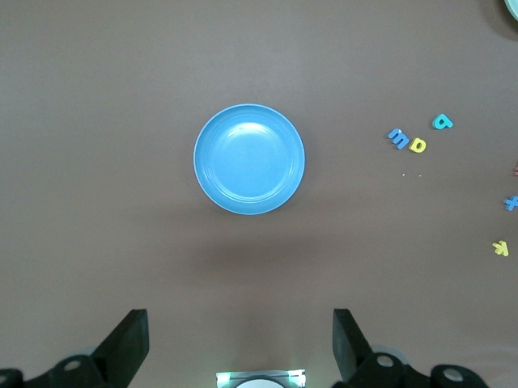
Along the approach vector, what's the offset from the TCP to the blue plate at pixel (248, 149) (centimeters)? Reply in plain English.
Approx. 42.1 cm.

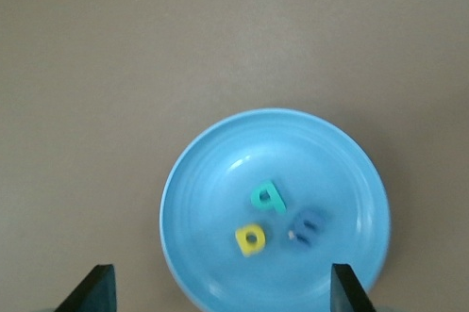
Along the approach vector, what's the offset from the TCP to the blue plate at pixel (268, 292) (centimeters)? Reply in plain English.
Approx. 15.9 cm.

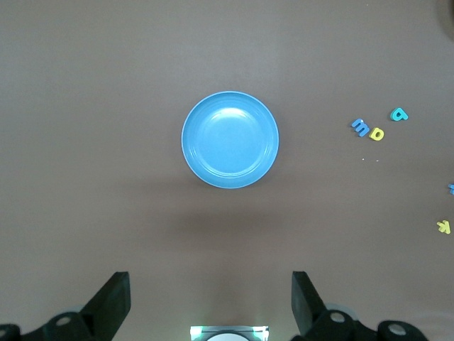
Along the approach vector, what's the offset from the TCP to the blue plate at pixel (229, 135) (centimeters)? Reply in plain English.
Approx. 42.3 cm.

